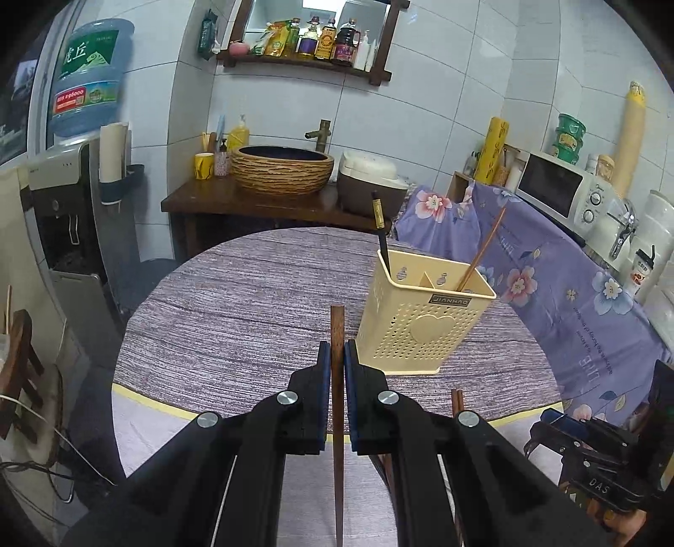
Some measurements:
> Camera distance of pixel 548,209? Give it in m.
0.735 metres from the camera.
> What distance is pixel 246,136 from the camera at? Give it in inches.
Somewhere near 37.5 inches.
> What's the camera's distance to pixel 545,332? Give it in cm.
Estimated at 61.5 centimetres.
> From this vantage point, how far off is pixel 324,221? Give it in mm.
Around 805 millimetres.
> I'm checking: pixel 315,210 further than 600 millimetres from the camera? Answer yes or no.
yes
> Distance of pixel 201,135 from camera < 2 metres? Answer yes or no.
yes
